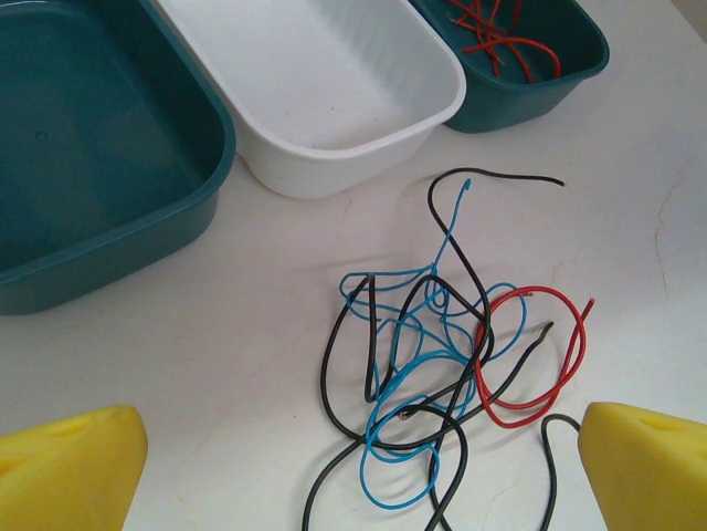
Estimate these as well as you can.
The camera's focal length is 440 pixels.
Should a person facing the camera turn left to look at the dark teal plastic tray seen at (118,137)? no
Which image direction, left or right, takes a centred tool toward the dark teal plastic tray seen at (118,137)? left
